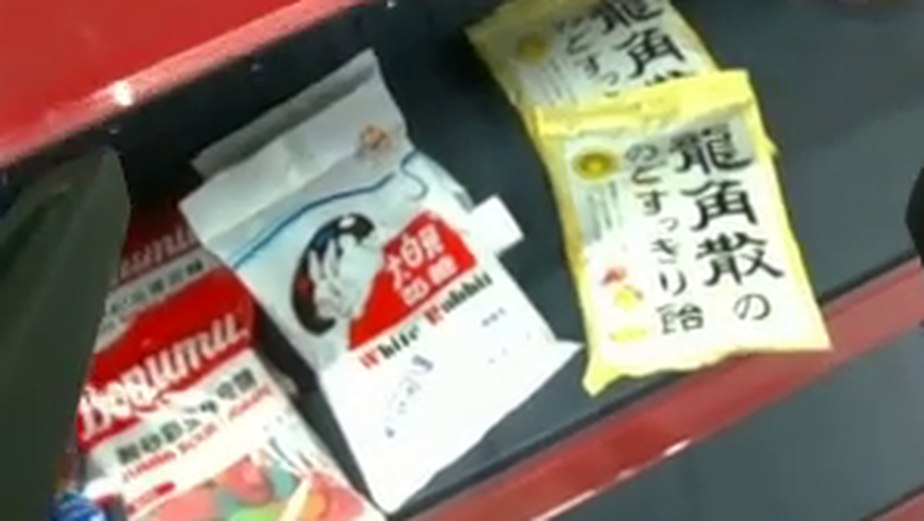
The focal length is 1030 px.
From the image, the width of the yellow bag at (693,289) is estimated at 4.8 inches.
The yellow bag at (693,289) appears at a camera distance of 22.1 inches.
